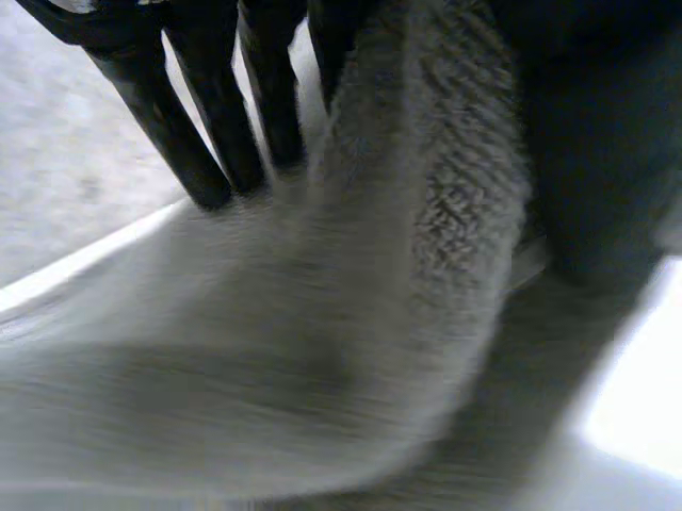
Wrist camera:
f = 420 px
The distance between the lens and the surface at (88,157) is 0.56 metres.
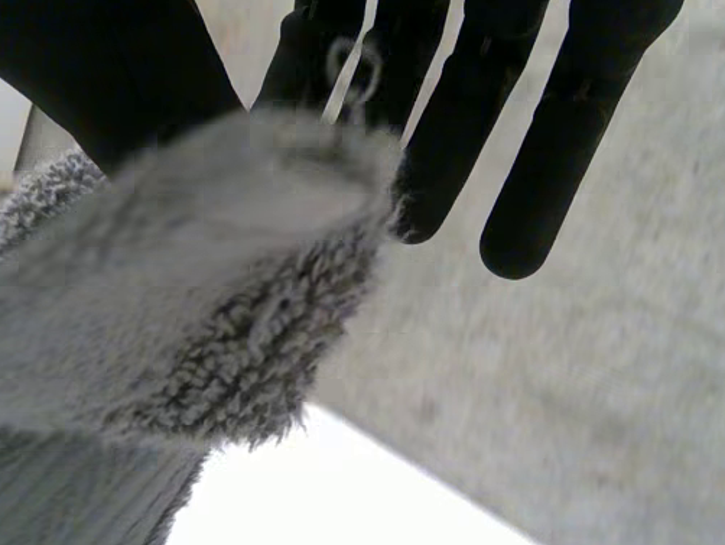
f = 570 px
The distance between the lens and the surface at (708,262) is 0.58 metres.
